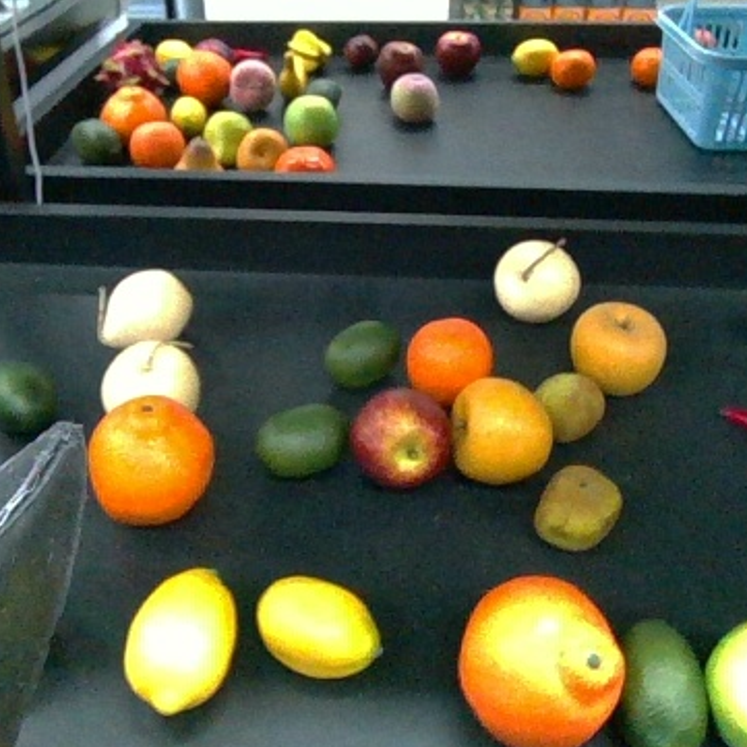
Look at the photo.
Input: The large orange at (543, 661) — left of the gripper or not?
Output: No
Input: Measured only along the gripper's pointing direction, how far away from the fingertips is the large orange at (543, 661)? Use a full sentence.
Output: The fingertips would draw even with the large orange at (543, 661) after a forward move of 8.4 in.
